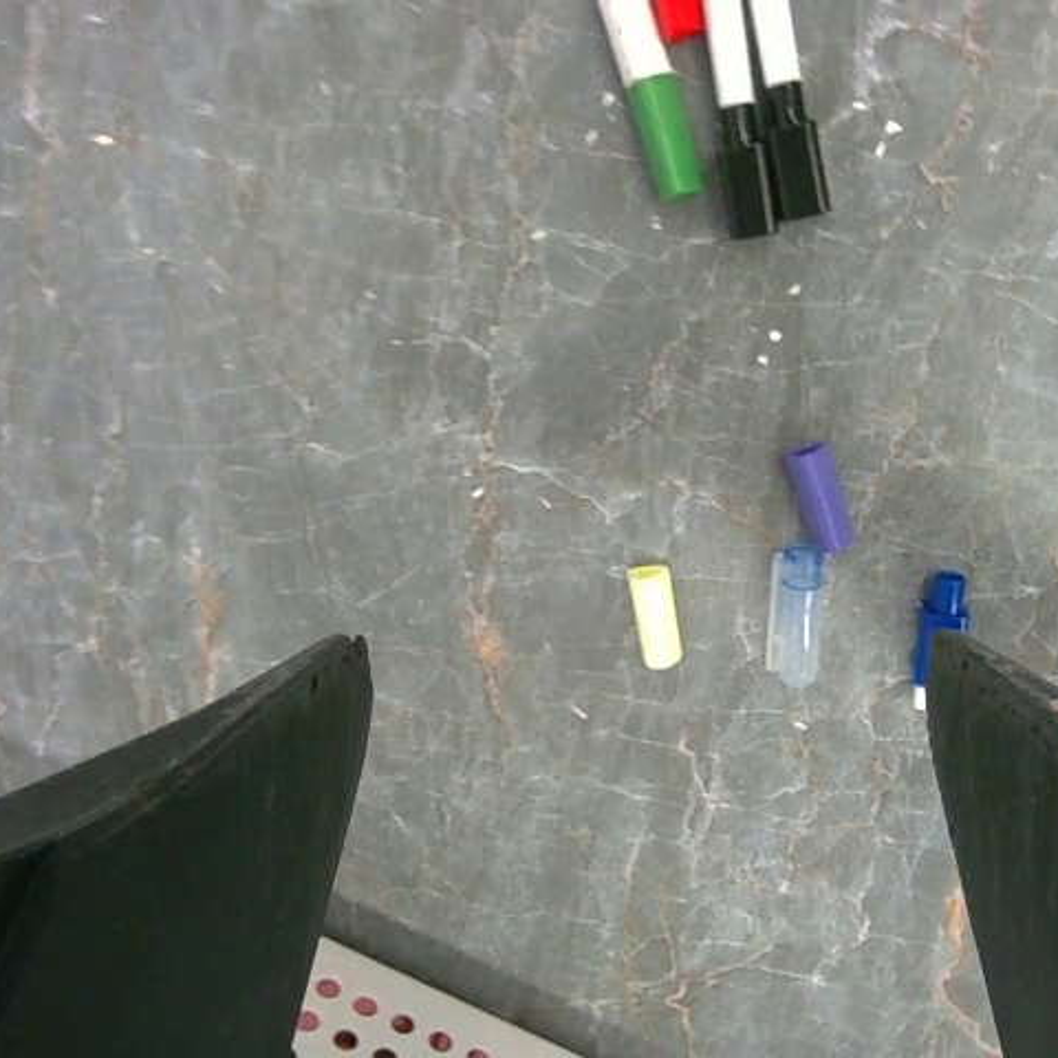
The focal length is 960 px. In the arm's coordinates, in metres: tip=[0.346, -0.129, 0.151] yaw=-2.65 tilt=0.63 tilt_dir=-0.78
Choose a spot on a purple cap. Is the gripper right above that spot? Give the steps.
Purple cap: pixel (814, 461)
Where the gripper would land: (744, 464)
Gap right in the image ≈ 0.020 m
Gap up in the image ≈ 0.004 m
Image right, in the arm's axes = (cos(yaw), sin(yaw)) = (cos(-2.65), sin(-2.65)) = (-0.882, -0.472)
Image up, in the arm's axes = (-sin(yaw), cos(yaw)) = (0.472, -0.882)
Move = gap right × image right + gap up × image up = 0.020 × (-0.882, -0.472) + 0.004 × (0.472, -0.882) = (-0.016, -0.013) m
New position = tip + move = (0.346, -0.129) + (-0.016, -0.013) = (0.330, -0.142) m
Length of the move = √((-0.016)² + (-0.013)²) = 0.021 m
Lined up (within 0.02 m)? 0.021 ≥ 0.02, so no
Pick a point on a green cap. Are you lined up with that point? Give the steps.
Green cap: pixel (657, 109)
Where the gripper would land: (744, 464)
Gap right in the image ≈ -0.023 m
Gap up in the image ≈ 0.095 m
Image right, in the arm's axes = (cos(yaw), sin(yaw)) = (cos(-2.65), sin(-2.65)) = (-0.882, -0.472)
Image up, in the arm's axes = (-sin(yaw), cos(yaw)) = (0.472, -0.882)
Move = gap right × image right + gap up × image up = -0.023 × (-0.882, -0.472) + 0.095 × (0.472, -0.882) = (0.065, -0.073) m
New position = tip + move = (0.346, -0.129) + (0.065, -0.073) = (0.411, -0.202) m
Length of the move = √(0.065² + (-0.073)²) = 0.098 m
Lined up (within 0.02 m)? 0.098 ≥ 0.02, so no
